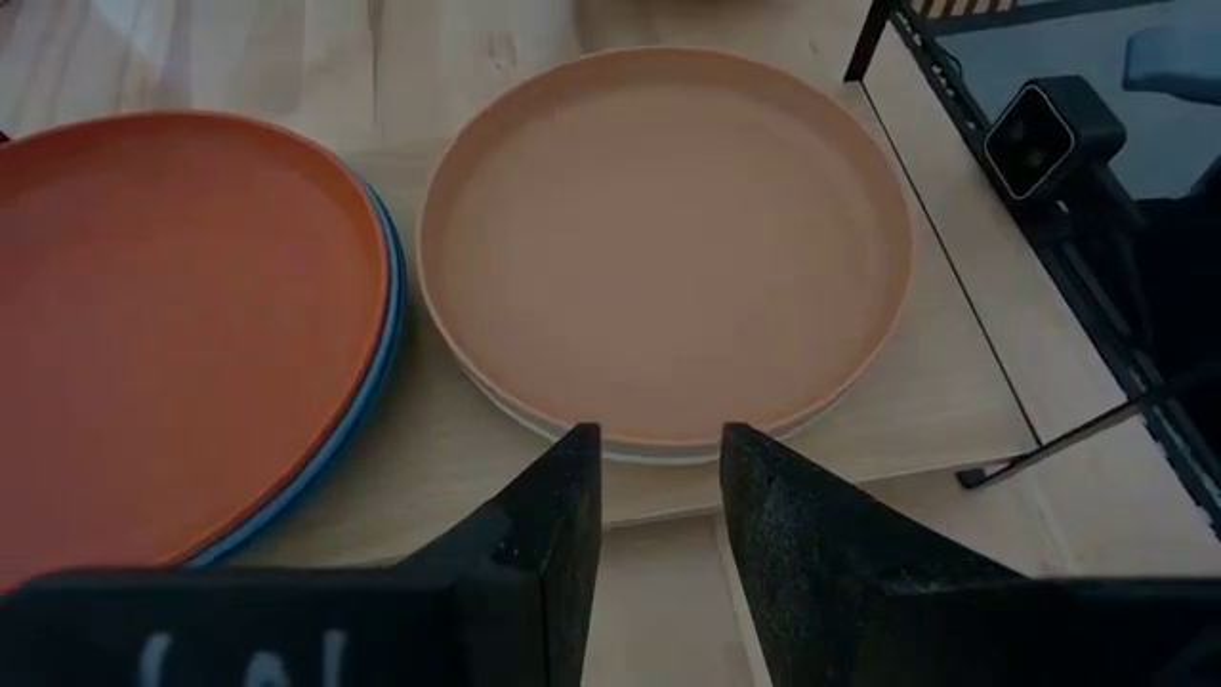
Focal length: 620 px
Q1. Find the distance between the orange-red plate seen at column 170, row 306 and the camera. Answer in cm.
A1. 23.1 cm

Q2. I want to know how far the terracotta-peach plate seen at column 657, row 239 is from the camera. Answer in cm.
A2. 27.5 cm

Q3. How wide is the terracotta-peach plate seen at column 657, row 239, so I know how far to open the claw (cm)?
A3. 18.5 cm

